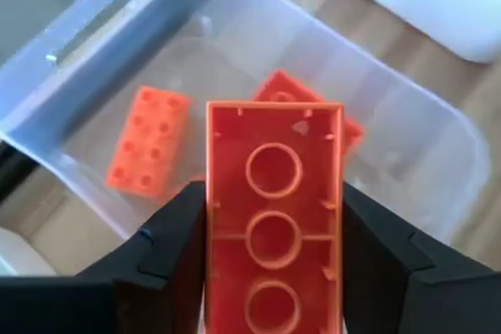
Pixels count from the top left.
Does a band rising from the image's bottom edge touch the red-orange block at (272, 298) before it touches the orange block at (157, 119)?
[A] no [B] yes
B
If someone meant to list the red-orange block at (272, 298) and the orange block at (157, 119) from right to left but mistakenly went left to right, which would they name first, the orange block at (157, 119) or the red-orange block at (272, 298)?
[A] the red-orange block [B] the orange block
B
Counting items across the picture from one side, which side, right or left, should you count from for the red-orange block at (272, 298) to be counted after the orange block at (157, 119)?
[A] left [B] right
A
